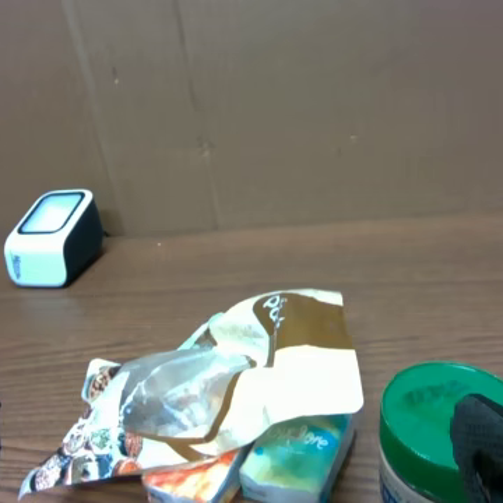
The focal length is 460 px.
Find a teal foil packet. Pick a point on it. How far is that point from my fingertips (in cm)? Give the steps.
Where the fingertips would meet: at (235, 416), depth ≈ 9.5 cm
Teal foil packet: at (298, 454), depth ≈ 26.4 cm
Ahead = object depth - fingertip depth = 26.4 - 9.5 = 16.9 cm
Right of the fingertips ≈ 3.6 cm
Down from the fingertips ≈ 8.5 cm
Distance = √(ahead² + right² + down²) = √(16.9² + 3.6² + 8.5²) = 19.3 cm
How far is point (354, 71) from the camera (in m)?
0.524
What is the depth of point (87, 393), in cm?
34.4
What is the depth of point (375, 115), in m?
0.541
